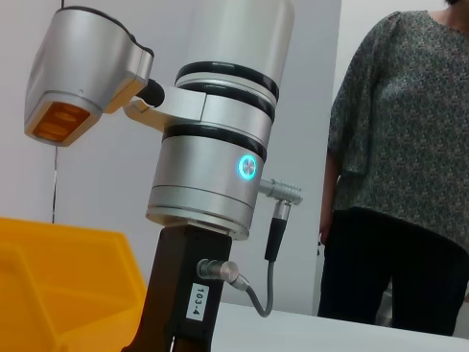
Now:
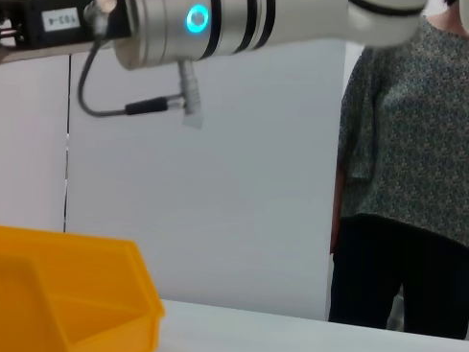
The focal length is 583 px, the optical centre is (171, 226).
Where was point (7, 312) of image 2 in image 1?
out of view
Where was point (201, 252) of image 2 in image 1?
hidden
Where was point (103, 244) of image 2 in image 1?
[91, 235]
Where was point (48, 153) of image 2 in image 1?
[37, 144]
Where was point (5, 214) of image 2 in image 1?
out of view
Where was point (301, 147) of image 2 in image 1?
[291, 142]
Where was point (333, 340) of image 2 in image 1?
[319, 335]
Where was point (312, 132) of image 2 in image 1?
[302, 128]
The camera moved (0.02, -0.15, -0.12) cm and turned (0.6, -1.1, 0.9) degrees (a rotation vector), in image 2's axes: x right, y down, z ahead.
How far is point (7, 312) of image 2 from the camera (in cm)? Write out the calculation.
Match in image 1: out of view, so can't triangulate
Depth by eye ≈ 42.8 cm
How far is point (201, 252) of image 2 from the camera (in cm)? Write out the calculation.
Match in image 1: hidden, so can't triangulate
Depth by eye ≈ 85.6 cm
